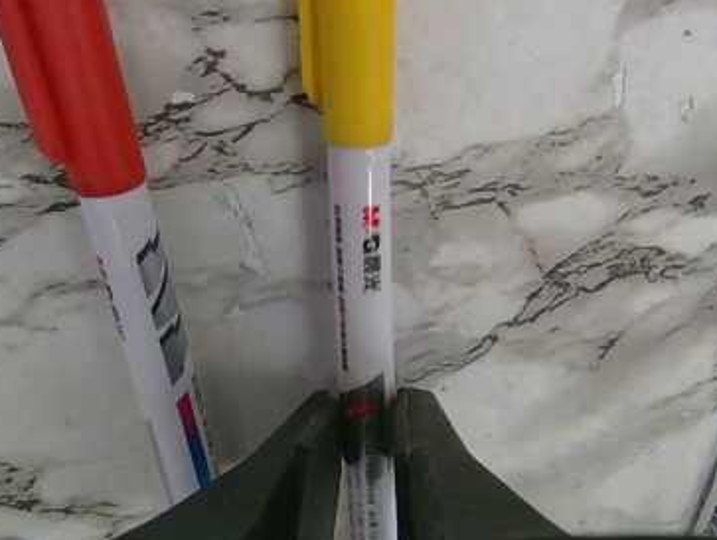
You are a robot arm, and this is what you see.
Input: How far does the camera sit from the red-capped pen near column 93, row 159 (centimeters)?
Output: 11.1 centimeters.
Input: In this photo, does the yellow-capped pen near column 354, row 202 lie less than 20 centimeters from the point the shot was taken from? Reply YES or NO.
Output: YES.
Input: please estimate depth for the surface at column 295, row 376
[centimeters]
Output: 14.7 centimeters.
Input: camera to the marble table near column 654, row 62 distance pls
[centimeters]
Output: 14.4 centimeters.
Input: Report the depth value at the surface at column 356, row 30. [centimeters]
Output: 11.4 centimeters.
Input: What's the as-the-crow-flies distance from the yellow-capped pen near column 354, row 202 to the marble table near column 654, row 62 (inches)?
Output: 2.6 inches.
